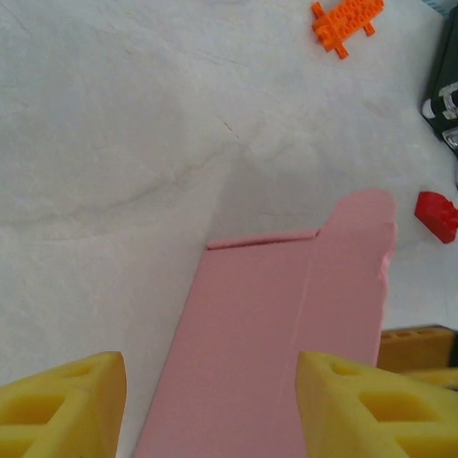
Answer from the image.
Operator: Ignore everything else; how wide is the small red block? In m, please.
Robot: 0.035 meters
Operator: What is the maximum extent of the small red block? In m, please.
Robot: 0.057 meters
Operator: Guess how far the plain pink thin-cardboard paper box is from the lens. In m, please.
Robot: 0.191 meters
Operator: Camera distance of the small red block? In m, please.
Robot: 0.401 meters
